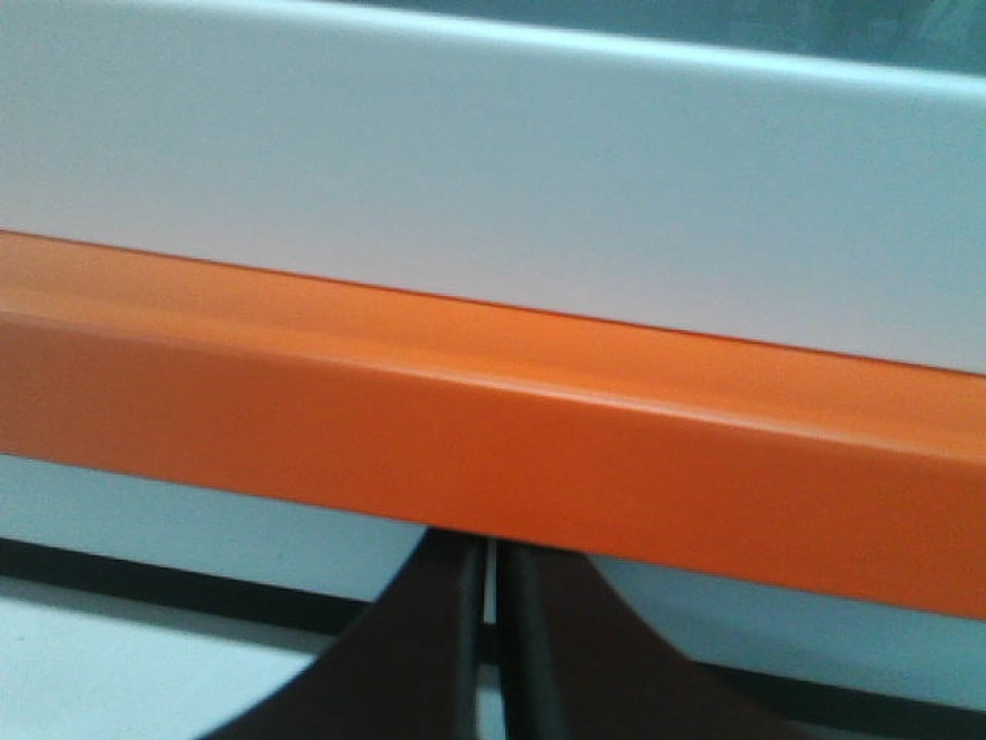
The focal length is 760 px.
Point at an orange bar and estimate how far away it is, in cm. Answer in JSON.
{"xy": [464, 407], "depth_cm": 9.2}
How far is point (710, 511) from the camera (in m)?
0.093
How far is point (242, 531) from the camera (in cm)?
13.6
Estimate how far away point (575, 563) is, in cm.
9.2
